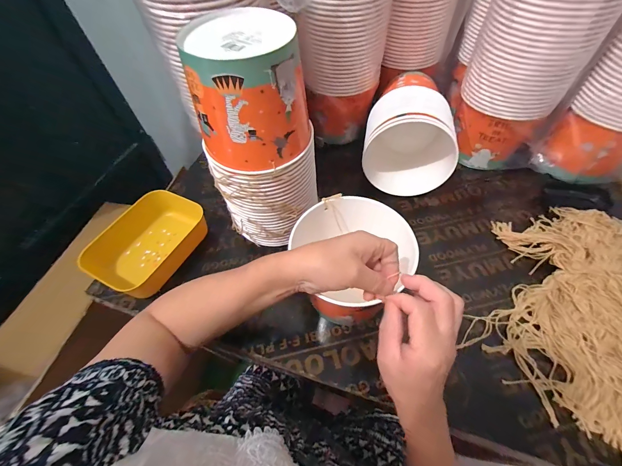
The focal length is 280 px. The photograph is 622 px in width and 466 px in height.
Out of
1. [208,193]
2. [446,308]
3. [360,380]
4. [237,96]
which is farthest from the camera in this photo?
[208,193]

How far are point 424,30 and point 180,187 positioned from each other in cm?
61.5

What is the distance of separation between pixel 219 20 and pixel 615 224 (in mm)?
681

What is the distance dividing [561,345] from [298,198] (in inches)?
16.82

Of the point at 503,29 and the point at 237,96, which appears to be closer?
the point at 237,96

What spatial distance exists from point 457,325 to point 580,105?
0.512 m

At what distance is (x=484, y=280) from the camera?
1.534ft

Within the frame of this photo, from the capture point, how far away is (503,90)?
0.462 meters

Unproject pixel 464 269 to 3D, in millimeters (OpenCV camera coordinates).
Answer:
(267, 63, 480)

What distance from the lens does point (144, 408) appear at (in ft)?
0.816

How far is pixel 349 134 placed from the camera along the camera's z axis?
2.196 ft

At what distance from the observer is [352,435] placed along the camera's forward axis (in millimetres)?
531

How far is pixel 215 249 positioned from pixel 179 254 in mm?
67

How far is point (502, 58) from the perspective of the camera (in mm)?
443

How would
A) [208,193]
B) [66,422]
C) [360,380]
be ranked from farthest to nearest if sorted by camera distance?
[208,193] → [360,380] → [66,422]

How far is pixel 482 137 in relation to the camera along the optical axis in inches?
21.83

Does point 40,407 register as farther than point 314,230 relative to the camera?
No

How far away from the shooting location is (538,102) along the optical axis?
462mm

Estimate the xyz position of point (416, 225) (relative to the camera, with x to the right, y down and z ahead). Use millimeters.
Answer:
(204, -15, 534)

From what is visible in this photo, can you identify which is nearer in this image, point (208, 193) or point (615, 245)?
point (615, 245)

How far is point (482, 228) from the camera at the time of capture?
0.524 metres

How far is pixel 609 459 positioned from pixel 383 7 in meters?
0.713

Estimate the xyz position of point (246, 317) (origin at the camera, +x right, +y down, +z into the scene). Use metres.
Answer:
(-0.079, 0.105, 0.342)
